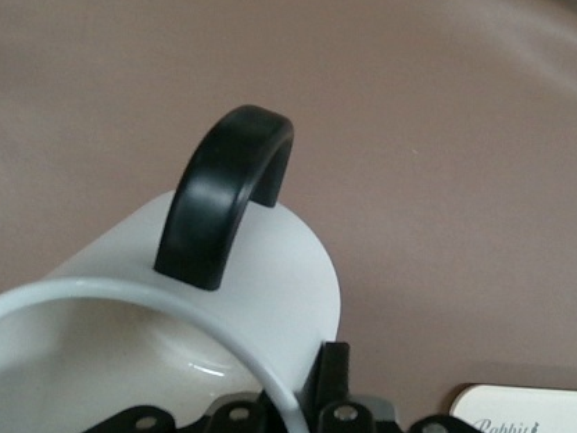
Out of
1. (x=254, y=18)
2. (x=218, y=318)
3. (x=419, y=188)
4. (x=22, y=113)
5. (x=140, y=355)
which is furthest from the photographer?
(x=419, y=188)

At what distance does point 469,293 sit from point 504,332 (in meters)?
0.059

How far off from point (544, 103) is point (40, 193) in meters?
0.492

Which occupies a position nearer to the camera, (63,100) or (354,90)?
(63,100)

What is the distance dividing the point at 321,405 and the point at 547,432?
52.3 centimetres

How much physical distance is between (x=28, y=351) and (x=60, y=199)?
0.283 m

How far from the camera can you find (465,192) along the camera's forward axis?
0.525m

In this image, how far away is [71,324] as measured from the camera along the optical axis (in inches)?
7.04

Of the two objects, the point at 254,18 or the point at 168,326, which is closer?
the point at 168,326

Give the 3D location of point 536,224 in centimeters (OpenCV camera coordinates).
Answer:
(26.4, 0.9, 54.9)

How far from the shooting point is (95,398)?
0.182 meters

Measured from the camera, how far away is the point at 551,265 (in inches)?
21.81

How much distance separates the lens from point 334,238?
1.591 feet

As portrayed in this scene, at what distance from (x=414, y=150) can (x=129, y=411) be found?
1.410 feet

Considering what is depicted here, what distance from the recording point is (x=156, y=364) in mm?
208

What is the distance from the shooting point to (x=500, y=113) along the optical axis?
537 mm

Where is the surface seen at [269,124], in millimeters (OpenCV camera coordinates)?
(-4, -23, 136)

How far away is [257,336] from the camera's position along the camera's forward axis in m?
0.128

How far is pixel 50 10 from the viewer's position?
0.422 meters

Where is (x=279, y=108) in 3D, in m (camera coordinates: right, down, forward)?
(-0.007, -0.095, 0.472)

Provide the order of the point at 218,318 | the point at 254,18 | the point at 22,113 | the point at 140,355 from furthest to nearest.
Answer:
the point at 254,18, the point at 22,113, the point at 140,355, the point at 218,318

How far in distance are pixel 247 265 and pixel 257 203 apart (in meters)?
0.032
